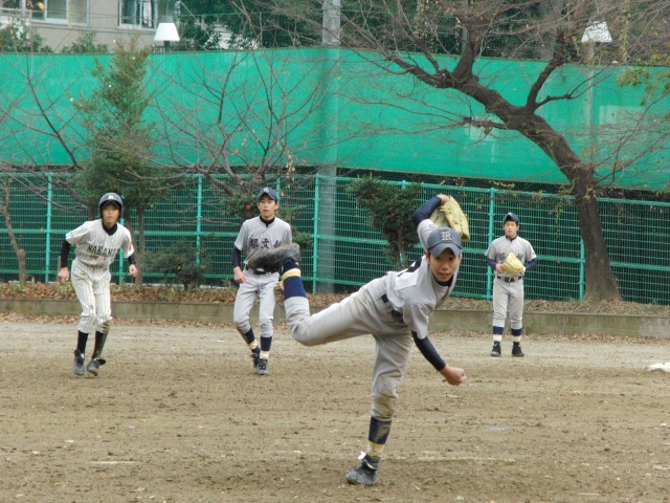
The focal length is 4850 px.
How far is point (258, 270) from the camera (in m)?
43.918
